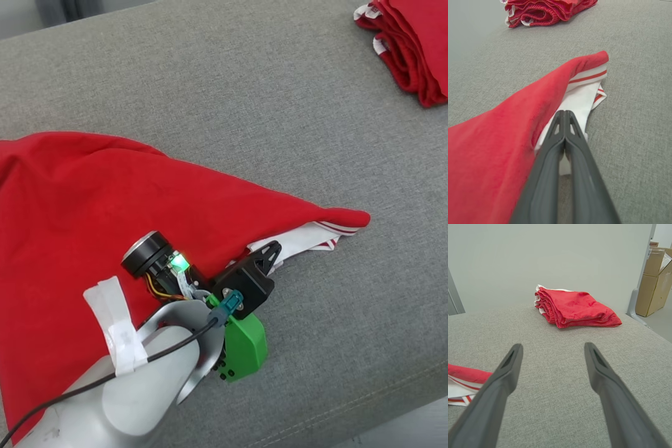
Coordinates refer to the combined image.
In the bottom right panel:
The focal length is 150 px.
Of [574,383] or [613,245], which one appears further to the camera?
[613,245]

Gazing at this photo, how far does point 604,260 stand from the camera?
2.582 feet

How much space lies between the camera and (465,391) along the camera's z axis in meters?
0.191

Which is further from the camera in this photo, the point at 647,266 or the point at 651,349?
the point at 647,266

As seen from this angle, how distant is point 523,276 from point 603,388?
0.707 meters

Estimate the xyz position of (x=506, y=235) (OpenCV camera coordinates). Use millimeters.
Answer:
(-213, -402, 586)

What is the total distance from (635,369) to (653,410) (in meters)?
0.062

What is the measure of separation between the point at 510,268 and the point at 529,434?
658 millimetres

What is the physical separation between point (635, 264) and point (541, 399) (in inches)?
36.26

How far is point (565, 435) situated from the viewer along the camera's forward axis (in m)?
0.174

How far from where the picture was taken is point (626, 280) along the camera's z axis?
900 mm

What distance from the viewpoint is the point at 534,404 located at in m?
0.196

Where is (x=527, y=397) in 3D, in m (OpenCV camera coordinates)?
(-0.043, 0.083, 0.204)

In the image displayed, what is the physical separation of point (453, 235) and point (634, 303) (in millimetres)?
1006

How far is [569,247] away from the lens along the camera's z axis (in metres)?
0.693

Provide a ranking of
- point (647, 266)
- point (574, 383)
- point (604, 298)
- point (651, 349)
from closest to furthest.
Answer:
point (574, 383), point (651, 349), point (604, 298), point (647, 266)

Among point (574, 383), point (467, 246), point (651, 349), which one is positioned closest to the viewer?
point (574, 383)

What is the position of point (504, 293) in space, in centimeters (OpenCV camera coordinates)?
(-25.9, -19.8, 70.3)

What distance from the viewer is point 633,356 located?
0.890 feet

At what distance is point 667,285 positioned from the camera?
1.179m

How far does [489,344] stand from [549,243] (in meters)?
0.564

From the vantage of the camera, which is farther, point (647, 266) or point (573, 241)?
point (647, 266)

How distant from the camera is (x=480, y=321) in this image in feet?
1.202
